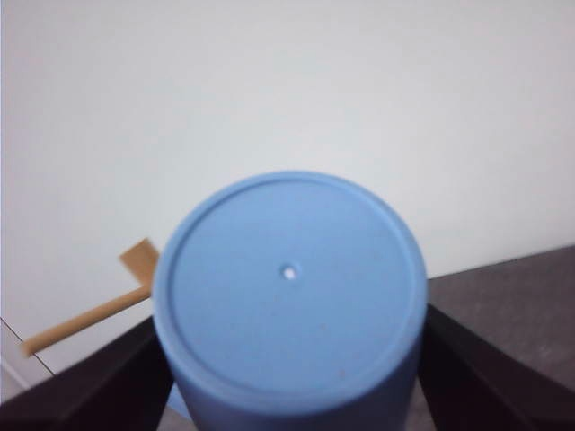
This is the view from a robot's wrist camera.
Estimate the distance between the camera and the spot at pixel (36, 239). 1.234 metres
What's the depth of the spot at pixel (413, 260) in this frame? 0.086 metres
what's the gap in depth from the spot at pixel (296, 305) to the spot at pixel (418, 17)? 0.427 metres
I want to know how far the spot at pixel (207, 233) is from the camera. 0.093 metres
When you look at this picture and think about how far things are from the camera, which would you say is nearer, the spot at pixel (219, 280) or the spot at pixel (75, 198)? The spot at pixel (219, 280)
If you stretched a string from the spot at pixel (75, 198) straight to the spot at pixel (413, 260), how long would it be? 1.122 metres
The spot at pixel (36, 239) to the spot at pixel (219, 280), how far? 1.382 metres
